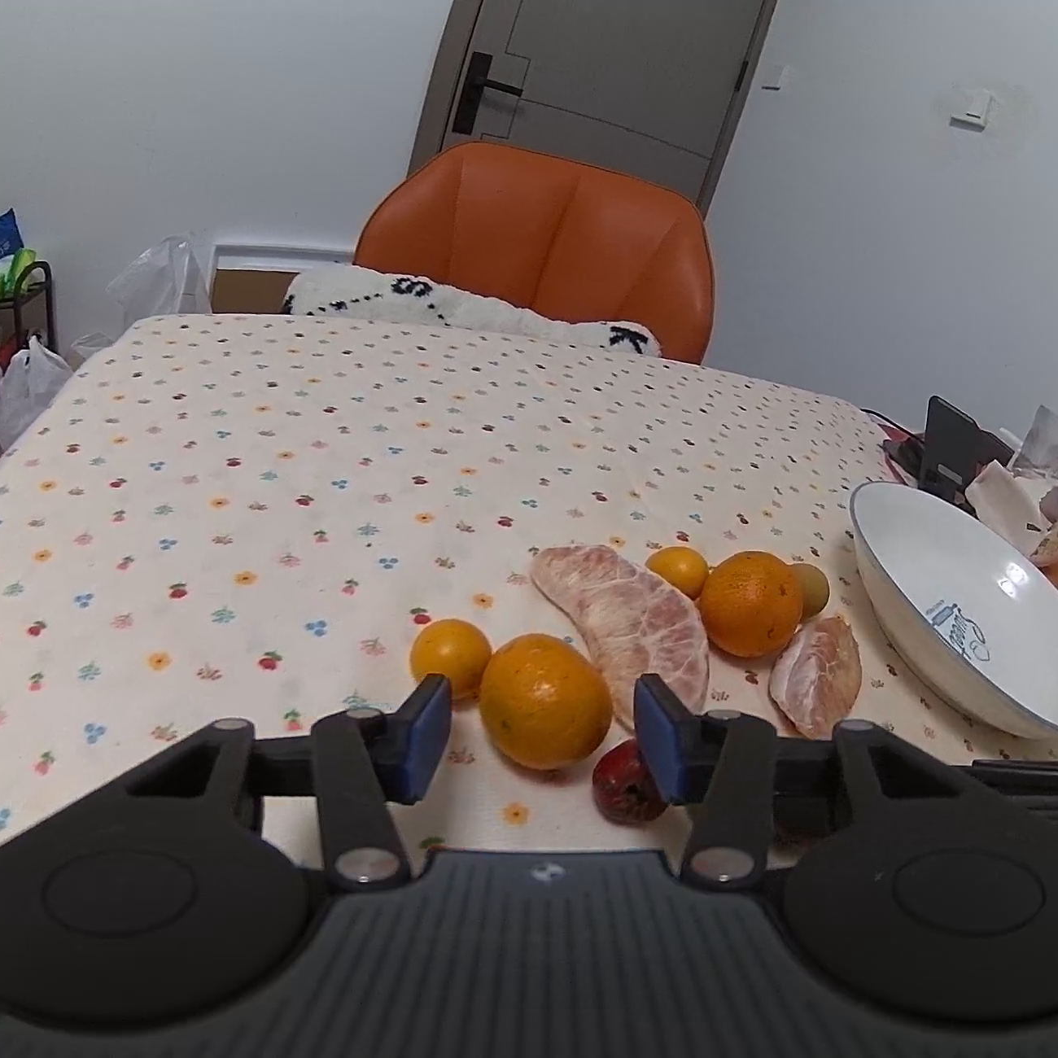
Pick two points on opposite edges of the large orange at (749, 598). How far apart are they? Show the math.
True size: about 4.1 cm
Opposite edges: (734, 554), (768, 654)
Size in the image = sqrt((768 - 734)^2 + (654 - 554)^2) = 106 px
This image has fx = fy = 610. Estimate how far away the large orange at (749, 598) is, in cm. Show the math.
Depth = focal length * true size / size in the image = 610 * 4.1 / 106 = 23.6 cm
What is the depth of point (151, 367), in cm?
30.2
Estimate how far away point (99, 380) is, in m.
0.28
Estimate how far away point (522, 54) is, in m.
1.19
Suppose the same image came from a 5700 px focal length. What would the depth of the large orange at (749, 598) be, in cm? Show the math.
Depth = focal length * true size / size in the image = 5700 * 4.1 / 106 = 220.5 cm
